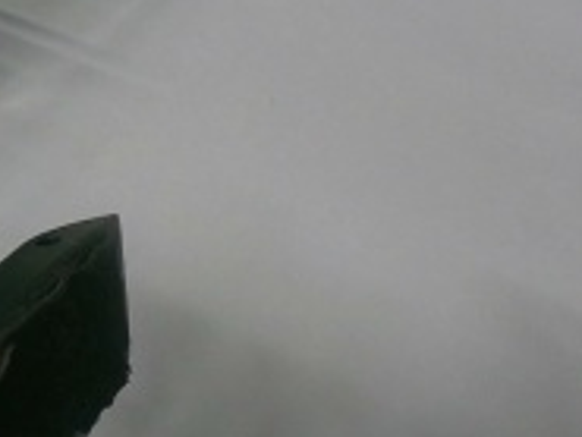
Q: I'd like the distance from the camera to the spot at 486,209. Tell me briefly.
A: Estimated at 16.1cm.
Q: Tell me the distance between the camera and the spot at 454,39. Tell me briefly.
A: That's 20.4cm.
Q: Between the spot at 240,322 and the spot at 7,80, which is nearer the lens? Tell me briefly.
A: That's the spot at 240,322.
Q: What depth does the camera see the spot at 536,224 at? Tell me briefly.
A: The camera is 15.9cm from the spot at 536,224.
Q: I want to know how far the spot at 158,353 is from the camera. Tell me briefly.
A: The depth is 13.2cm.
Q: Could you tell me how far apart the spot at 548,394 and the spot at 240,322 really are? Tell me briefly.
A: 6.2cm
